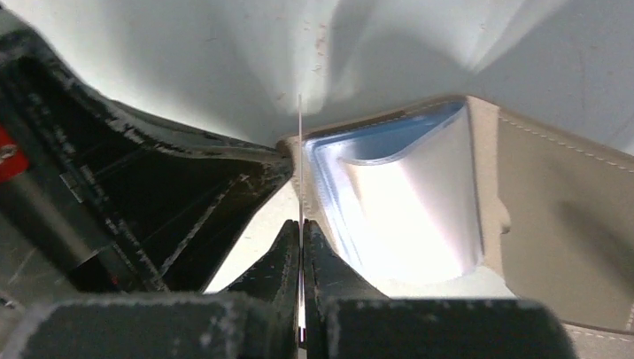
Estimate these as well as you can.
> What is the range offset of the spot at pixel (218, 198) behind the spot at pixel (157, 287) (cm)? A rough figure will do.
3cm
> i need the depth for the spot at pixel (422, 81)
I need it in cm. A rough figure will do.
16cm
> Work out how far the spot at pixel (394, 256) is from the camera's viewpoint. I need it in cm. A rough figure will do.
21cm
